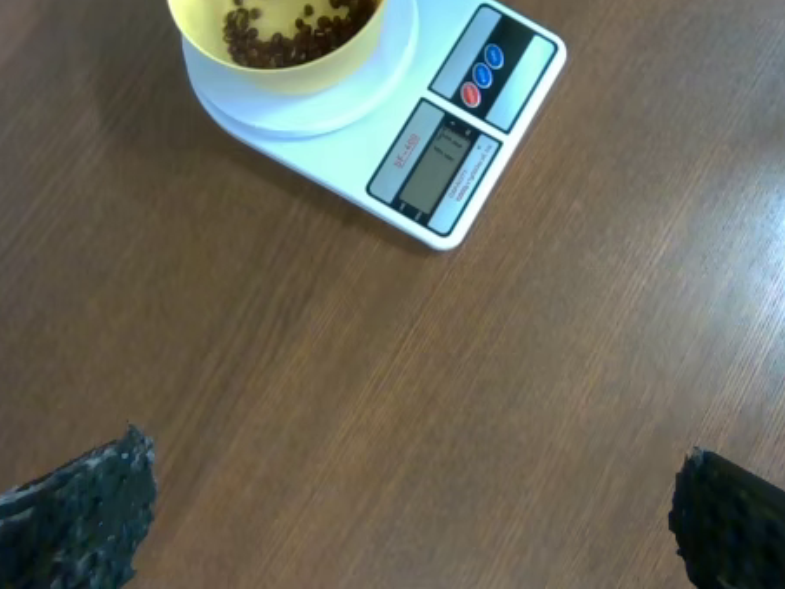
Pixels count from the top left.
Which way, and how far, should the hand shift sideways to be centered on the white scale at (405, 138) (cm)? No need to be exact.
Left 1 centimeter

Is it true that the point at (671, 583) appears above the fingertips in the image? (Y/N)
N

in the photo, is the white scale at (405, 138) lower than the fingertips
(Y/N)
N

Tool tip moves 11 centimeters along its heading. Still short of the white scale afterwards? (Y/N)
Y

